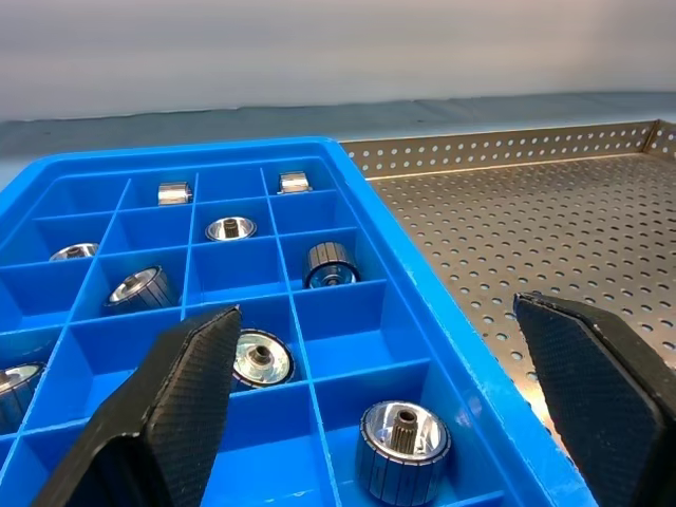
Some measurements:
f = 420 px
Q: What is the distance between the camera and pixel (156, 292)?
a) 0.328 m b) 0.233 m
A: b
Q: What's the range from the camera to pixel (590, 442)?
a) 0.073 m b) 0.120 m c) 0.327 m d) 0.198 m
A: a
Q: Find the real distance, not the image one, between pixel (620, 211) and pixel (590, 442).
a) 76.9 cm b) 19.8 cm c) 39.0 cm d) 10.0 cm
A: c
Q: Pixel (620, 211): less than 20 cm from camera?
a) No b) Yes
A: a
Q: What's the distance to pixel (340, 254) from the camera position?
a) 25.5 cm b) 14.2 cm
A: a
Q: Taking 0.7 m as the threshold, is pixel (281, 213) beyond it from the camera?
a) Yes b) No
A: b
